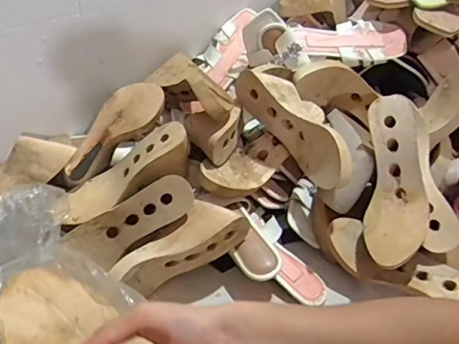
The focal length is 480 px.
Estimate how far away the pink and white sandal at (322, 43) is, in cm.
87.1
